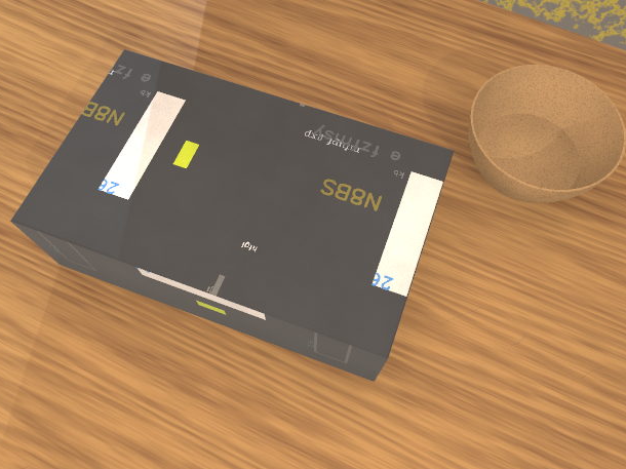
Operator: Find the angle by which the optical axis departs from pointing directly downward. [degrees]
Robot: 25
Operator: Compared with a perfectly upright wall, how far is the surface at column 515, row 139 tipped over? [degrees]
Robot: 90
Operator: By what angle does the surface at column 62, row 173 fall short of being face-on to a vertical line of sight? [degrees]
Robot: 0
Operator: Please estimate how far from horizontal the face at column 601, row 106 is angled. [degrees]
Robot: 81
